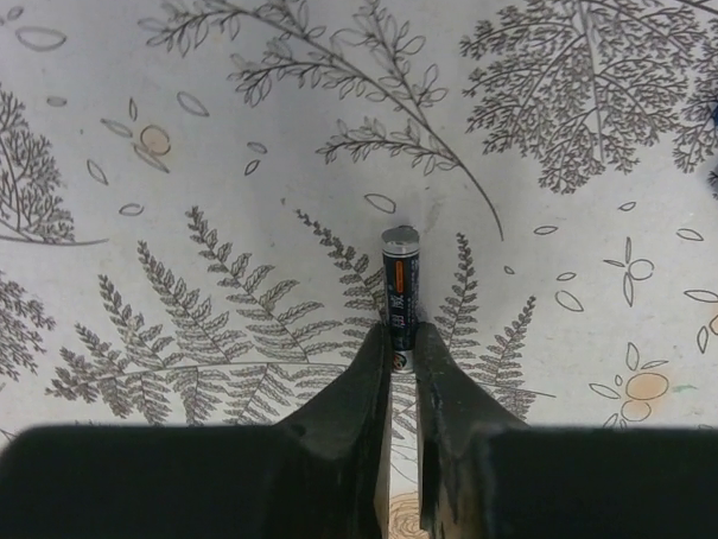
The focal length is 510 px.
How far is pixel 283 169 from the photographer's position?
13.3 cm

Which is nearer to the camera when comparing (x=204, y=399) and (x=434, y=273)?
(x=434, y=273)

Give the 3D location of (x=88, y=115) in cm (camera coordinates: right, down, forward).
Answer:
(-6.7, -3.8, 13.3)

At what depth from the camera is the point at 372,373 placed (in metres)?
0.103

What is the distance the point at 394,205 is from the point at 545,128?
42 millimetres

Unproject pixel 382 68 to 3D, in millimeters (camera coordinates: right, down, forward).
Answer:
(6, -47, 119)

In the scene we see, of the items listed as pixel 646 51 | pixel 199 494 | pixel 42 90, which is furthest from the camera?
pixel 42 90

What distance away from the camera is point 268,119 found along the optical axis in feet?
0.419

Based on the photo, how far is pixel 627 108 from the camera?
11.5cm

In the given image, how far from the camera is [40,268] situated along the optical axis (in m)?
0.156

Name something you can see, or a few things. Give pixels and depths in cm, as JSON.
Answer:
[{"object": "dark battery", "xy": [399, 273], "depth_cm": 13.5}, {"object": "flowered cloth", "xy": [197, 160], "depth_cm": 13.5}]

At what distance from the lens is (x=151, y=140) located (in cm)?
13.4

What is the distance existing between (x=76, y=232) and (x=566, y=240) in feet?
0.440

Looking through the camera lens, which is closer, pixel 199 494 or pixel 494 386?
pixel 199 494

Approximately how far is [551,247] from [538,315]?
0.021m

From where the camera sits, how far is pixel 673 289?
0.440 ft

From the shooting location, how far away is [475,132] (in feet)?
0.403
